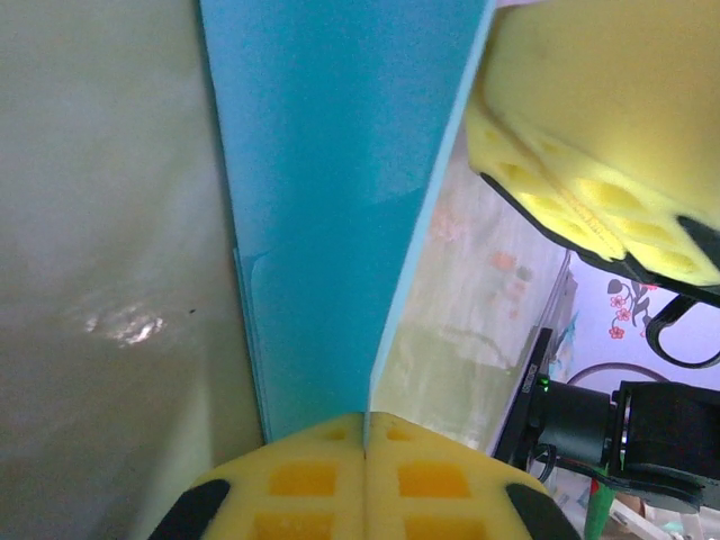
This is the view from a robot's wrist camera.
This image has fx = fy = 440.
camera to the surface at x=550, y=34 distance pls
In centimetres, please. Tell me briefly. About 6.3cm from the camera.
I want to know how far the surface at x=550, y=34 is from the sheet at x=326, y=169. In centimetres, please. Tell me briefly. approx 3.8cm
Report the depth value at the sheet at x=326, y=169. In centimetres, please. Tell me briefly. Looks like 5.9cm.
